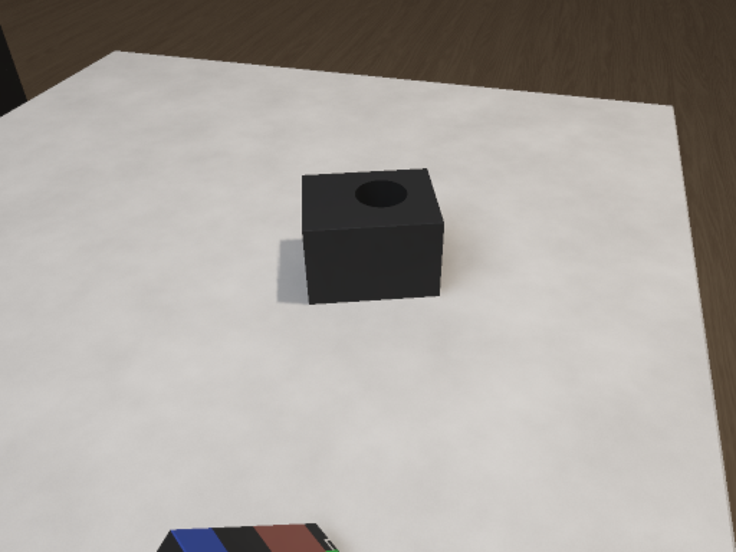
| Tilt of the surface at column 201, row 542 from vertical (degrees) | 46 |
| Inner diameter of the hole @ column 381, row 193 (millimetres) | 35 |
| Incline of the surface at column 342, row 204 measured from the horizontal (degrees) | 0 |
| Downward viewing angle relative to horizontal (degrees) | 38 |
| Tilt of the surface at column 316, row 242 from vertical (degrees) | 0 |
